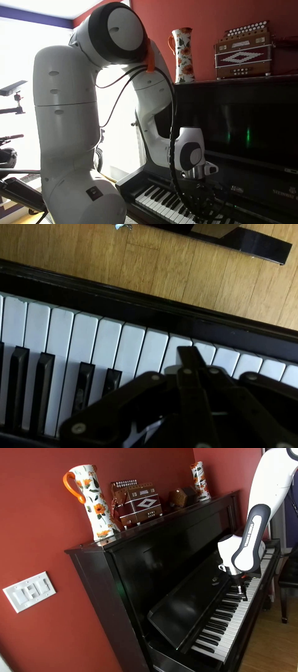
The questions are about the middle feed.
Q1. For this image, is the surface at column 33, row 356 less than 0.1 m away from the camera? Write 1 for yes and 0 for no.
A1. 0

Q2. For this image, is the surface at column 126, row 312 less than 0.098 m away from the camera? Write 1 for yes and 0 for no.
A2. 0

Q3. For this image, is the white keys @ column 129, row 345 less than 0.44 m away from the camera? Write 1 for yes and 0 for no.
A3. 1

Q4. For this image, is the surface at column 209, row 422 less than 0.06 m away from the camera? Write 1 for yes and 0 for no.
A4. 0

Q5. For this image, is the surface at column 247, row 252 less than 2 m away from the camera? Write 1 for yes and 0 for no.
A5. 1

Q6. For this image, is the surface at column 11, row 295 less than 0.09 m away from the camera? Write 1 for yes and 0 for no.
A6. 0

